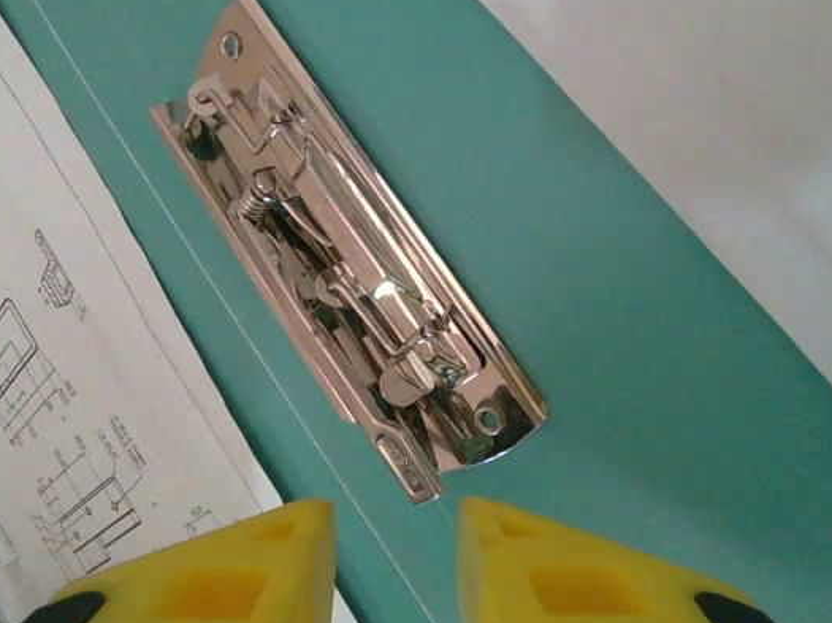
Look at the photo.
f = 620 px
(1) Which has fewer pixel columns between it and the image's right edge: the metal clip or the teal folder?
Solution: the teal folder
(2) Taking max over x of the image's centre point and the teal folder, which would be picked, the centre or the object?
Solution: the object
